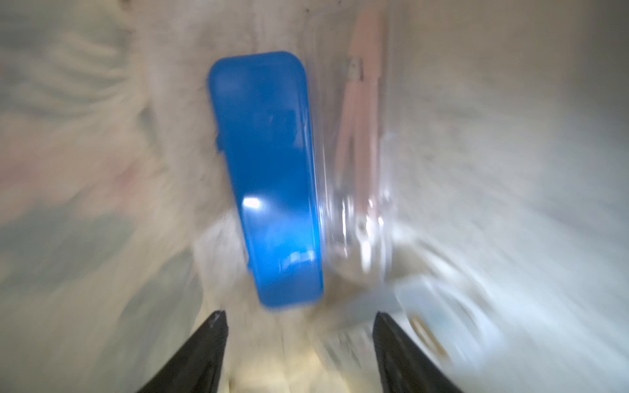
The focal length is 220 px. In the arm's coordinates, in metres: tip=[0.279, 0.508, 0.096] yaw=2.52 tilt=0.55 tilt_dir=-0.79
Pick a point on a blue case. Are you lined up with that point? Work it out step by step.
Blue case: at (256, 85)
Spot straight below the gripper: (363, 238)
Error right in the picture ~ -0.055 m
Error up in the picture ~ 0.090 m
Picture right, in the arm's axes = (cos(yaw), sin(yaw)) = (cos(2.52), sin(2.52)) = (-0.813, 0.582)
Picture up, in the arm's axes = (-sin(yaw), cos(yaw)) = (-0.582, -0.813)
Move = error right * picture right + error up * picture up = -0.055 * (-0.813, 0.582) + 0.090 * (-0.582, -0.813) = (-0.008, -0.105) m
New position = tip + move = (0.279, 0.508) + (-0.008, -0.105) = (0.271, 0.403) m
Distance to move = sqrt((-0.008)**2 + (-0.105)**2) = 0.105 m
Lined up (within 0.02 m)? 0.105 >= 0.02, so no
